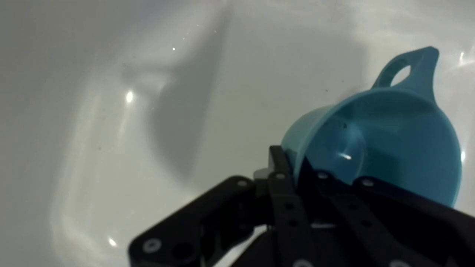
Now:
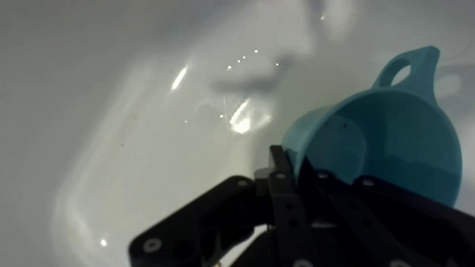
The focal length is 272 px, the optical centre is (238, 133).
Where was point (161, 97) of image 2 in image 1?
[123, 90]
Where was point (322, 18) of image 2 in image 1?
out of view
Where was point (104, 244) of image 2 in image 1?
[114, 246]
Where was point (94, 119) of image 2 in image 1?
[61, 132]
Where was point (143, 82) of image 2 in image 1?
[100, 81]
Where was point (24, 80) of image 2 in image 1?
out of view
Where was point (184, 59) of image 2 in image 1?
[133, 49]
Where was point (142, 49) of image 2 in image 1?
[88, 51]
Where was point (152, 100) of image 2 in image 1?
[114, 96]
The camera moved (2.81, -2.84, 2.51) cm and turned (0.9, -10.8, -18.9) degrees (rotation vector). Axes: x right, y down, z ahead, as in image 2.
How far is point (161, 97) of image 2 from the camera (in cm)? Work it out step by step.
Same point in image 1: (123, 90)
Lens distortion: small
Without the rotation = (123, 90) rotated by (-0.9, 10.8, 18.9) degrees = (197, 72)
Disparity in x = 197 − 161 = 36 px
Pixels from centre = 197 − 238 = -41 px
Depth = (focal length × move right − pixels from centre × move ahead) / disparity = (272 × 2.81 − (-41) × 2.51) / 36 = (764.32 − (-102.91)) / 36 = 867.23 / 36 = 24.1 cm
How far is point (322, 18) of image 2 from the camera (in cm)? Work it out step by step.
Same point in image 1: out of view, so can't triangulate
Depth ≈ 21.5 cm
